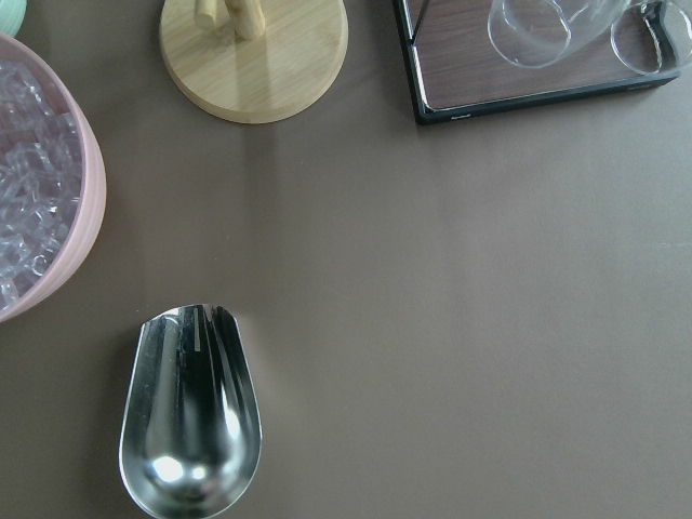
Q1. What is the Euclidean distance between the steel scoop at (188, 431) and point (529, 396)? Answer in cm. A rough figure will do.
A1. 26

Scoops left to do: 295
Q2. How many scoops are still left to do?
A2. There are 295 scoops left to do.

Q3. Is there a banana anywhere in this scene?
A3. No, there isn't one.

Q4. From the camera, how far is point (270, 460)? Answer in cm. A rough figure will do.
A4. 38

Q5. Estimate the camera's range to the steel scoop at (188, 431). Answer in cm. A rough figure will do.
A5. 36

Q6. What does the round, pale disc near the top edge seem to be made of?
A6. Light-coloured wood

Q7. Where along the depth axis is point (549, 282), counting from the camera? Answer in cm. A rough figure will do.
A7. 40

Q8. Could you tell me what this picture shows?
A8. A shiny metal scoop lies on a brownish-grey surface, with a pink bowl of clear ice-like pieces, a round wooden base and a dark-edged tray of clear glassware around it.

